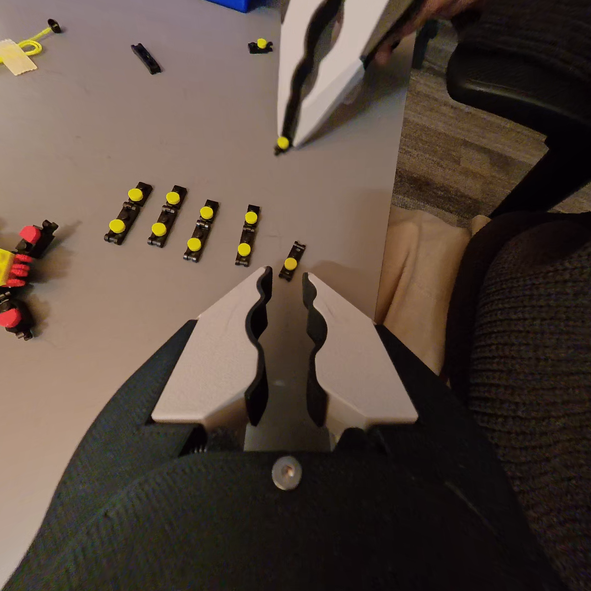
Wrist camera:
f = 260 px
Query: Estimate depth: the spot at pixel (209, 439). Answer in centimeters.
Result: Approx. 6.1 cm.
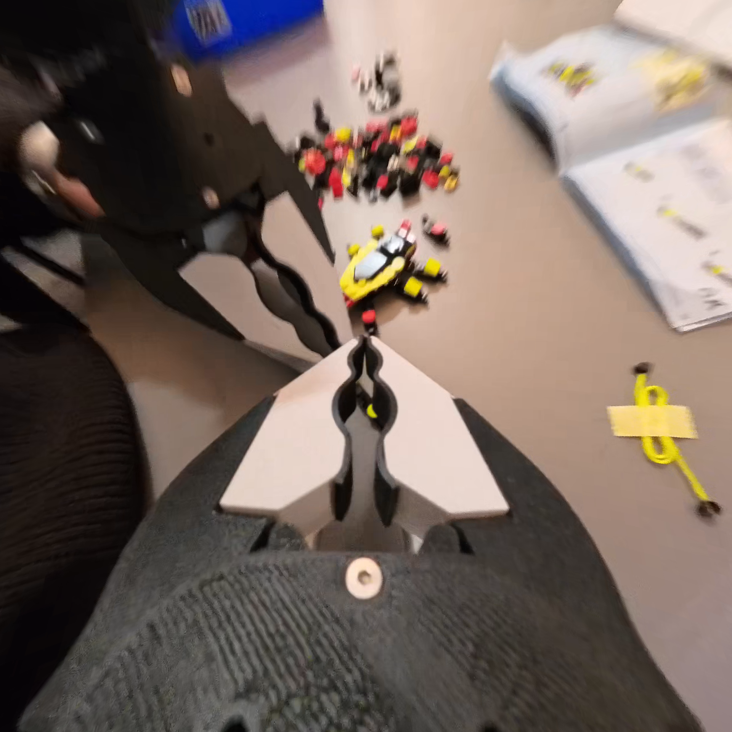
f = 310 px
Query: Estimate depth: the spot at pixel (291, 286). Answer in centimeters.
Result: Approx. 19.8 cm.
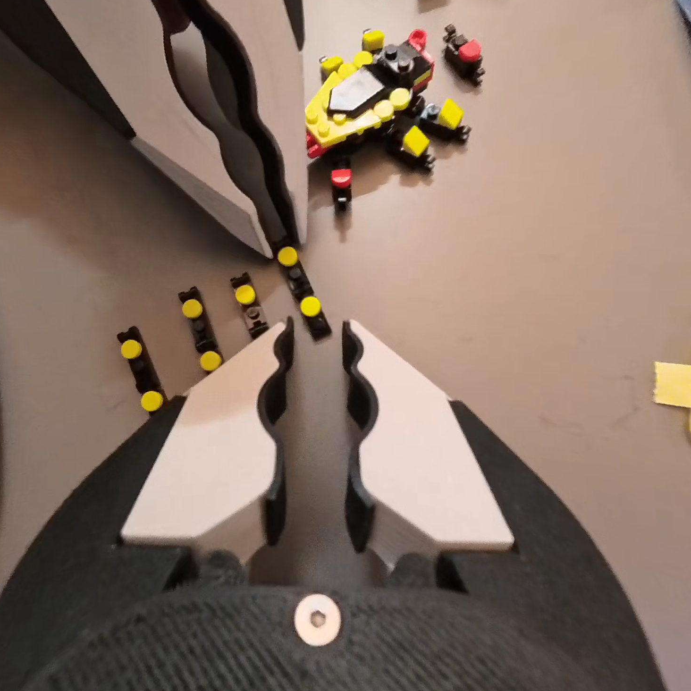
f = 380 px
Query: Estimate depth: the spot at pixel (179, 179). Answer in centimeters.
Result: Approx. 12.7 cm.
